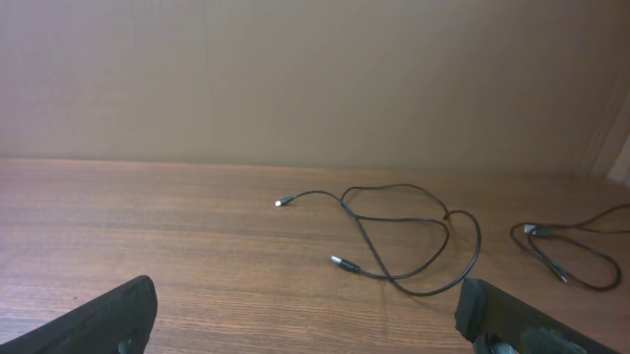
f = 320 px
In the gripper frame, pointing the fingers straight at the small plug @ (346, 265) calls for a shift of 4.0 cm to the right and 18.0 cm down.
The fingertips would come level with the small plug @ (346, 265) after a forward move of 22.7 cm.
